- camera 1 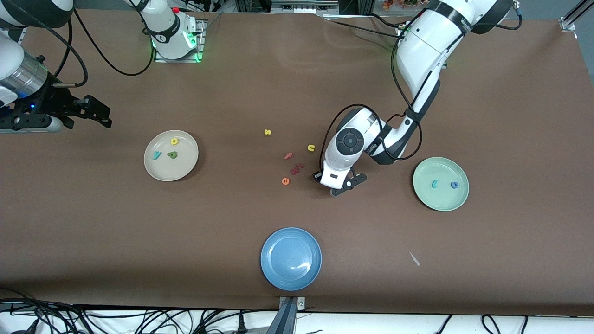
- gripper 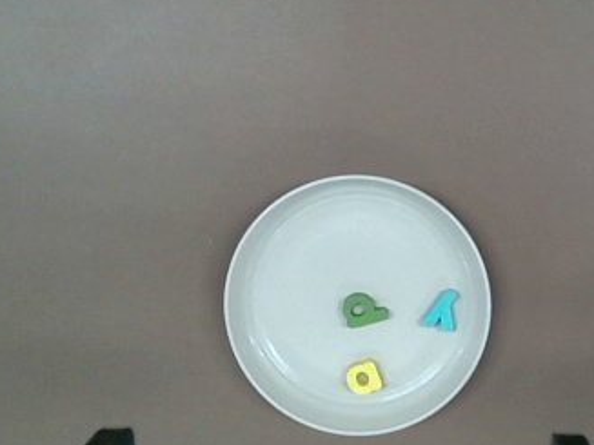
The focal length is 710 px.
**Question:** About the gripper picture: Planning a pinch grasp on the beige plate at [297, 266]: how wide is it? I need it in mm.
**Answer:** 199 mm

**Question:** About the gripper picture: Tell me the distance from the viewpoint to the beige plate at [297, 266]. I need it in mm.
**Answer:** 539 mm

